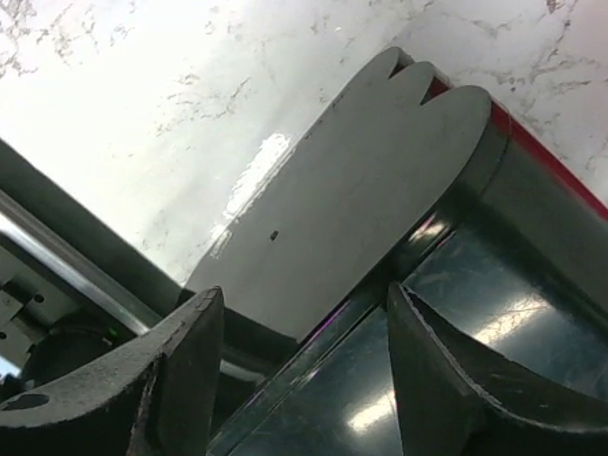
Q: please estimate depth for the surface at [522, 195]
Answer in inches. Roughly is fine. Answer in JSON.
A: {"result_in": 6}
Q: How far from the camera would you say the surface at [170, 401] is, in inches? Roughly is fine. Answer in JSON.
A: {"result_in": 4}
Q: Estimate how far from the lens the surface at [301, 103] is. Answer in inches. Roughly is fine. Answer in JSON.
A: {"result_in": 12}
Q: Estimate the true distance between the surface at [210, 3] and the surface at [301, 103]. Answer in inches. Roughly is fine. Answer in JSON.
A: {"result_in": 3}
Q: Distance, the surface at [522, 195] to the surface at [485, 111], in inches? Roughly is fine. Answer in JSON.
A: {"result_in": 1}
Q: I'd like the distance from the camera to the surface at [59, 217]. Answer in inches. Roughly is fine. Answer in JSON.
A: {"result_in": 13}
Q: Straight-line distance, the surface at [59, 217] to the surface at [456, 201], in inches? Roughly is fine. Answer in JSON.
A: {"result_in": 11}
